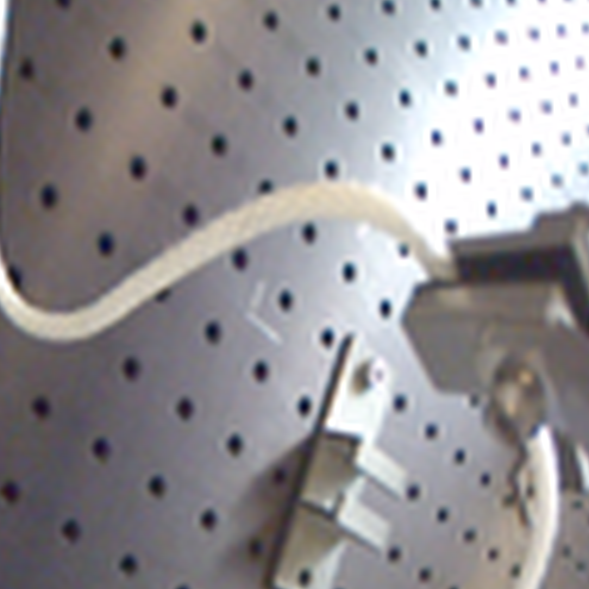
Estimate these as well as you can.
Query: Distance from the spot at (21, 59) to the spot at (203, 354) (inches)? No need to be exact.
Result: 4 in
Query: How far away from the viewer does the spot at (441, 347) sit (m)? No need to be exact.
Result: 0.13 m
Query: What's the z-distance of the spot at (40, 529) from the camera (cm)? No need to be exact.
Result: 21 cm
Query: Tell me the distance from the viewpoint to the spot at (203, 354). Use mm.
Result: 249 mm
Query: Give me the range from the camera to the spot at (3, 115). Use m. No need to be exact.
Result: 0.21 m
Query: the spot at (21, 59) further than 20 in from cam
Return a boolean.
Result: False
